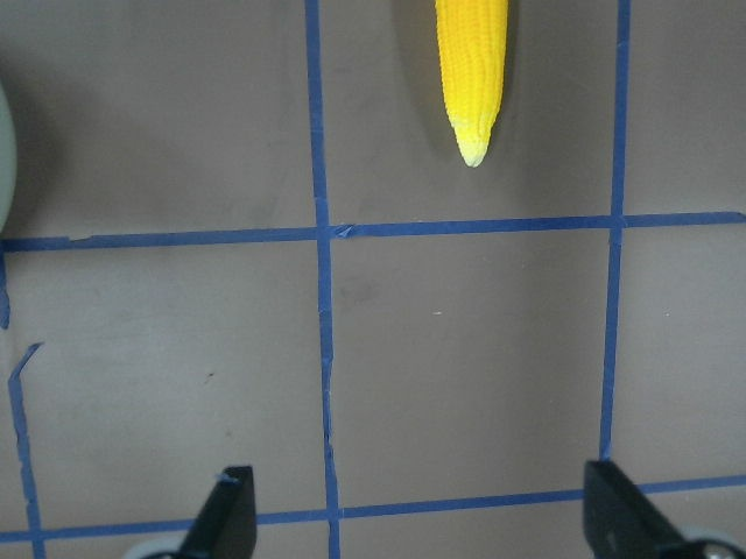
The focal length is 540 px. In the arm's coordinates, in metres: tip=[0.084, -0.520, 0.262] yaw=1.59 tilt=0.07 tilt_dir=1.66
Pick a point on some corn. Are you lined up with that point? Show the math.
Corn: pixel (472, 26)
Going straight down, the gripper lands at: (365, 315)
Error right in the image ≈ 0.074 m
Error up in the image ≈ 0.204 m
Image right, in the arm's axes = (cos(yaw), sin(yaw)) = (cos(1.59), sin(1.59)) = (-0.019, 1.000)
Image up, in the arm's axes = (-sin(yaw), cos(yaw)) = (-1.000, -0.019)
Move = error right × image right + error up × image up = 0.074 × (-0.019, 1.000) + 0.204 × (-1.000, -0.019) = (-0.205, 0.070) m
Target = tip + move = (0.084, -0.520) + (-0.205, 0.070) = (-0.121, -0.450) m
Length of the move = √((-0.205)² + 0.070²) = 0.217 m
Lined up (within 0.02 m)? 0.217 ≥ 0.02, so no
